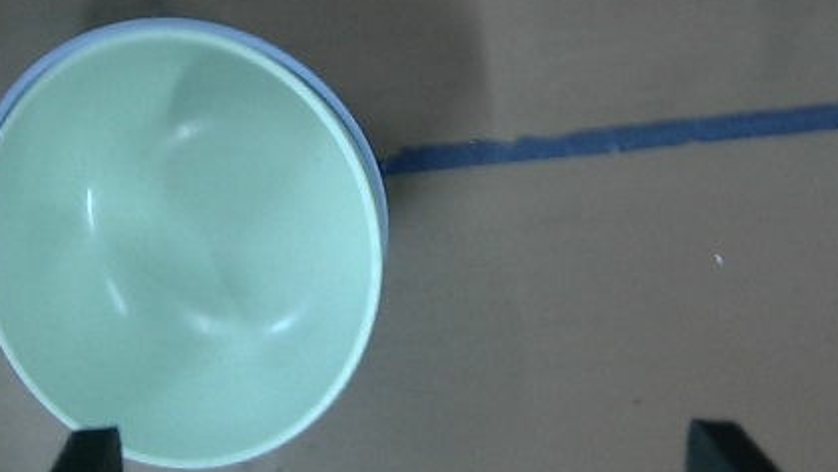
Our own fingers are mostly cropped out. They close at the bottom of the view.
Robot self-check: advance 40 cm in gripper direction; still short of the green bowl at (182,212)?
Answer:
no
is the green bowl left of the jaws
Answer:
yes
